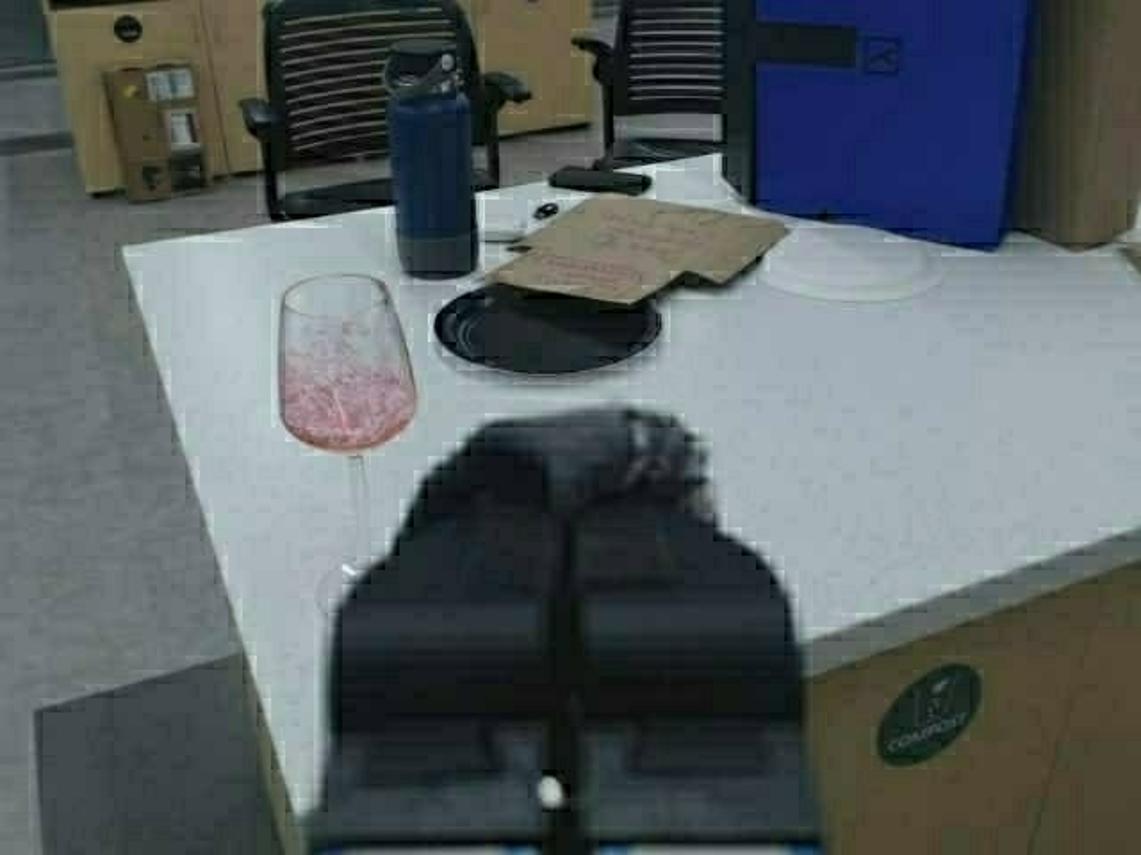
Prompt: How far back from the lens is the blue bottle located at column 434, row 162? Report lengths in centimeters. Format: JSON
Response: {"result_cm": 115.2}

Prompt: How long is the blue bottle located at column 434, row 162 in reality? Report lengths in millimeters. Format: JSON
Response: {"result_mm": 239}

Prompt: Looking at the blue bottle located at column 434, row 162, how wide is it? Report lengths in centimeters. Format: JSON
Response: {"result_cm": 8.1}

